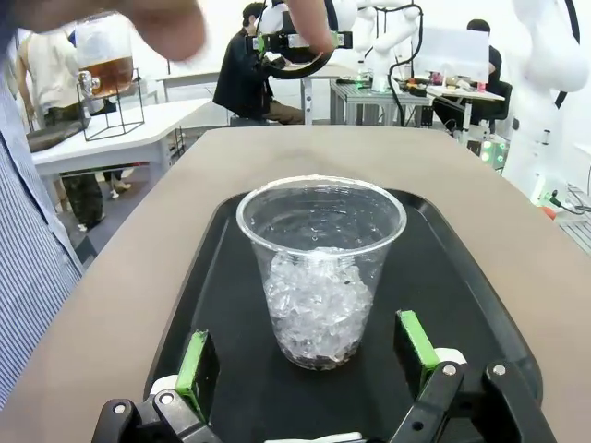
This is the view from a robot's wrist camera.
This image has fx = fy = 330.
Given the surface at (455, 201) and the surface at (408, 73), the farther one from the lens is the surface at (408, 73).
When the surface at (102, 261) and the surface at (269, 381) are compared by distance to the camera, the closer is the surface at (269, 381).
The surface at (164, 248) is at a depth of 338 mm.
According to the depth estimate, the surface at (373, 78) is 2210 mm from the camera.
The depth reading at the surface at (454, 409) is 97 mm.
